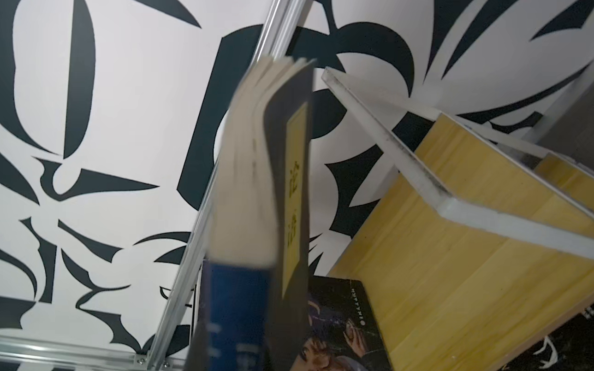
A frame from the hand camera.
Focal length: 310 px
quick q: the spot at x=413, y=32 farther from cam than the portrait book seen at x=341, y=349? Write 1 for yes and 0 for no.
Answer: 1
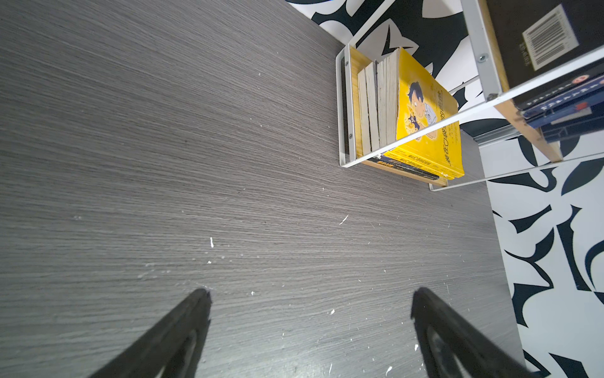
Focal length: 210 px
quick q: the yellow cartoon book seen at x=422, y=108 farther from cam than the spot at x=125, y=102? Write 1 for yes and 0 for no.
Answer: 1
